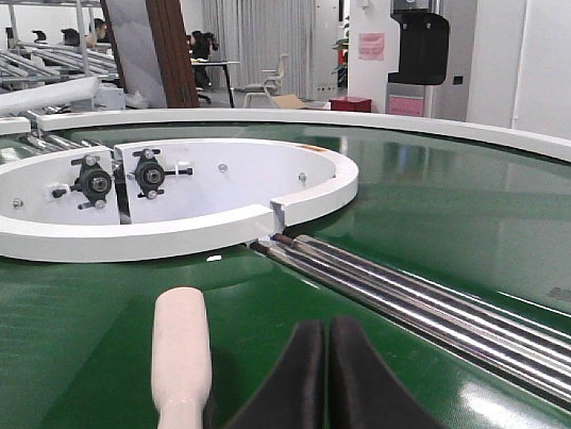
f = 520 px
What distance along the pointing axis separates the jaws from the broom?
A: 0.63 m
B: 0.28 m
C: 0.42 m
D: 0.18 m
D
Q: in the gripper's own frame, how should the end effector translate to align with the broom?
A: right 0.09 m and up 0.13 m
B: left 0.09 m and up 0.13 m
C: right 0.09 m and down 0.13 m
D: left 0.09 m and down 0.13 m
D
